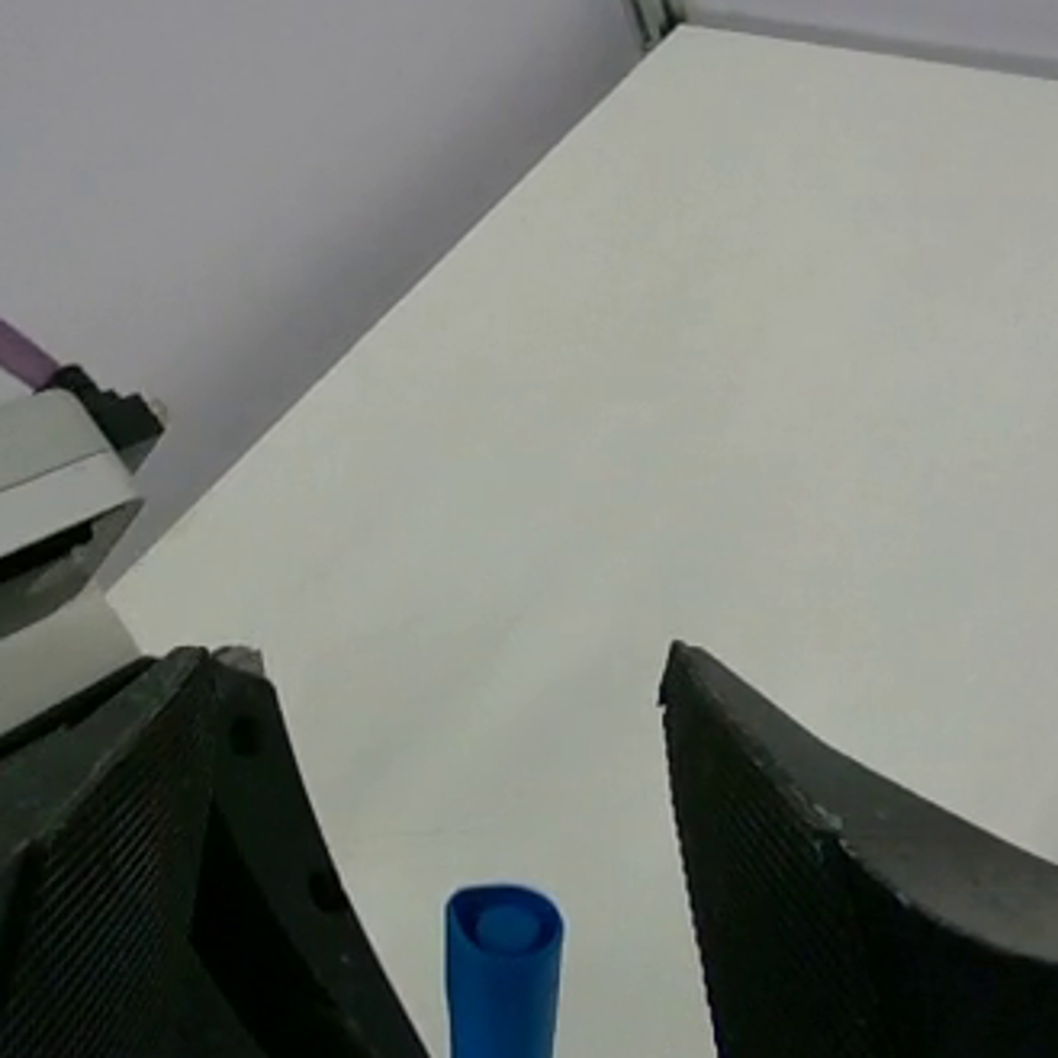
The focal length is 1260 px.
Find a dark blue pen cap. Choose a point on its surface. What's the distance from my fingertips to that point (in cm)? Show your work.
Where the fingertips would meet: pixel (434, 684), depth ~ 14.9 cm
Dark blue pen cap: pixel (503, 930), depth ~ 17.1 cm
Forward = object depth - fingertip depth = 17.1 - 14.9 = 2.2 cm
Right of the fingertips ~ 0.9 cm
Down from the fingertips ~ 3.7 cm
Straight-line distance = sqrt(forward**2 + right**2 + down**2) = sqrt(2.2**2 + 0.9**2 + 3.7**2) = 4.4 cm
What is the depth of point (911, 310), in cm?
61.9
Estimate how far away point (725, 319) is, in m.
0.67
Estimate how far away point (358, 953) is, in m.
0.23
